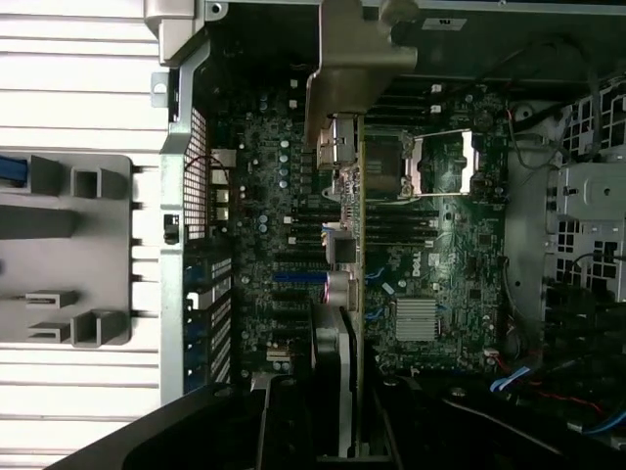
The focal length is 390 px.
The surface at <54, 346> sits 43 centimetres from the camera.
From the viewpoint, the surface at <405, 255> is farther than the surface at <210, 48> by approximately 14 centimetres.
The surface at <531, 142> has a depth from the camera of 42 centimetres.
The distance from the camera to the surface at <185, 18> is 25 centimetres.
